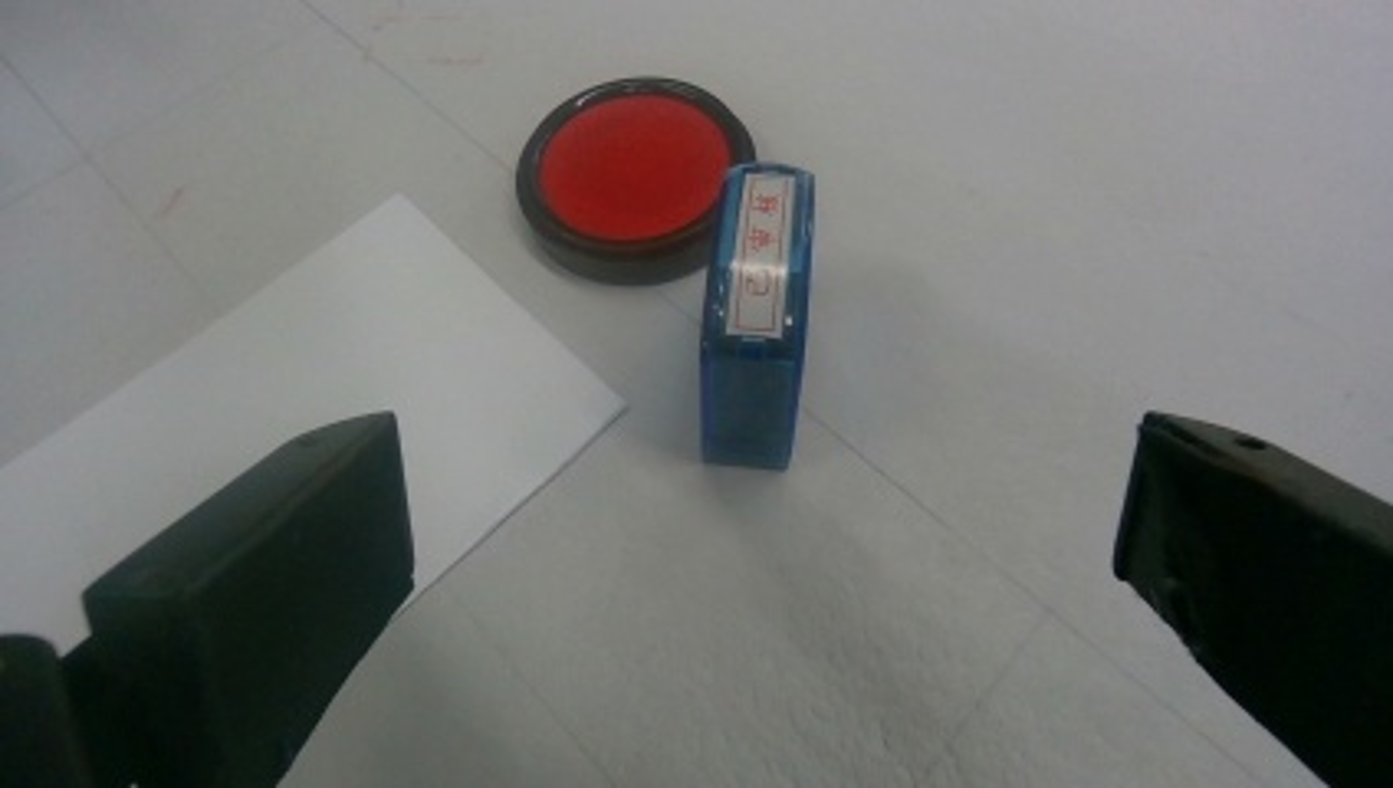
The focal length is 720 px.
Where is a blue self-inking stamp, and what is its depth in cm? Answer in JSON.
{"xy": [760, 267], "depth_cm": 13.3}
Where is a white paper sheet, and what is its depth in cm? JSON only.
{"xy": [386, 329], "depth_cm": 19.9}
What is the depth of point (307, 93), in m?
0.243
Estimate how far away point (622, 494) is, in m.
0.175
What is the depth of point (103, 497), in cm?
18.2
